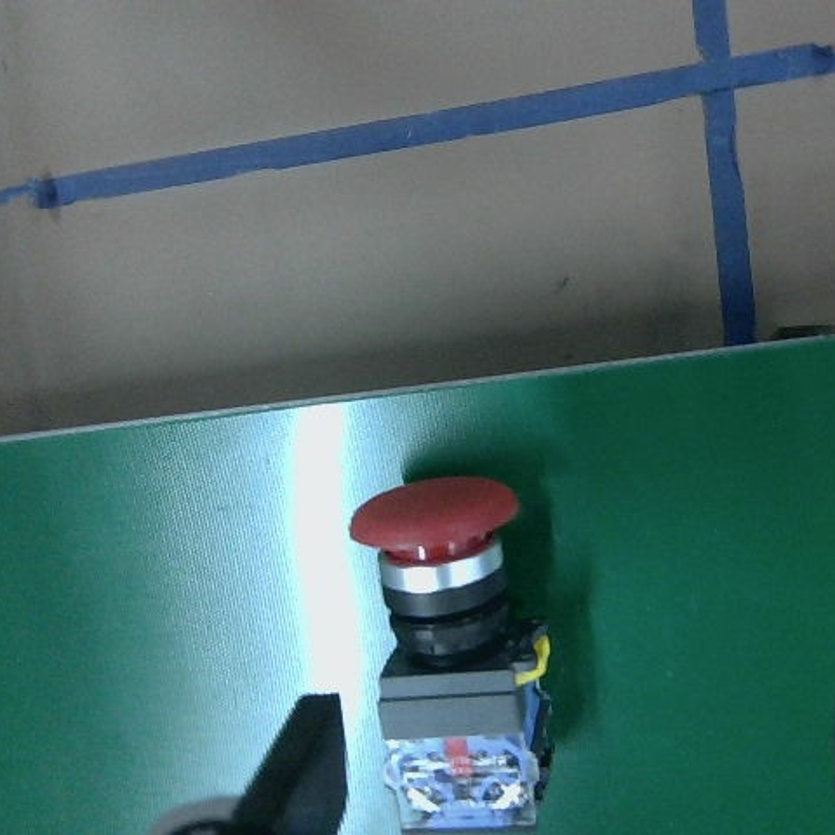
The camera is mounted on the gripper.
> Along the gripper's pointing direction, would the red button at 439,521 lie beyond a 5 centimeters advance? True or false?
false
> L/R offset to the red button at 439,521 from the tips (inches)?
In the left-right direction, the red button at 439,521 is displaced from the claw by 1.2 inches to the left.
